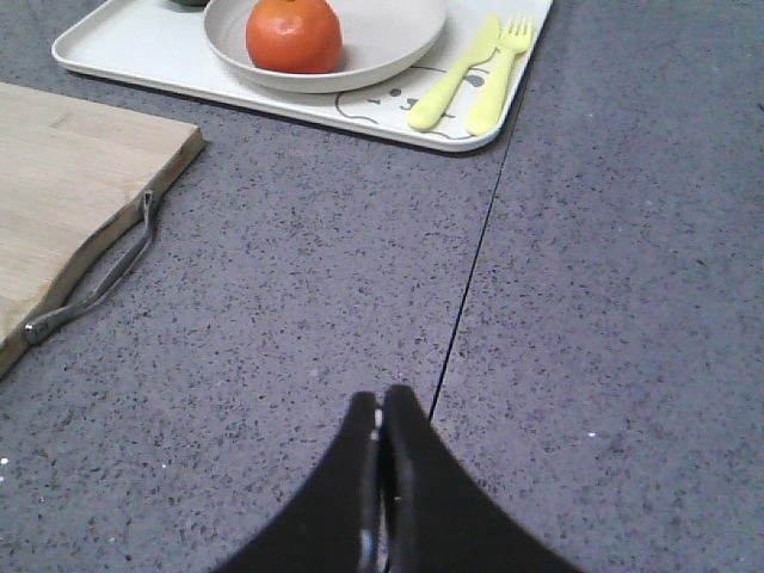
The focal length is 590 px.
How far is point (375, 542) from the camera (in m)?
0.07
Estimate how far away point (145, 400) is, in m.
0.29
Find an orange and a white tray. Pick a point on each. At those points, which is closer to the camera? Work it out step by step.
Orange: pixel (293, 35), depth ≈ 41.9 cm
White tray: pixel (141, 42), depth ≈ 51.2 cm
Depths: 41.9 < 51.2
Closer: orange
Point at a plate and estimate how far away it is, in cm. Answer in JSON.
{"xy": [388, 35], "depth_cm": 51.3}
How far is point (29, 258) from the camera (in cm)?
33.3
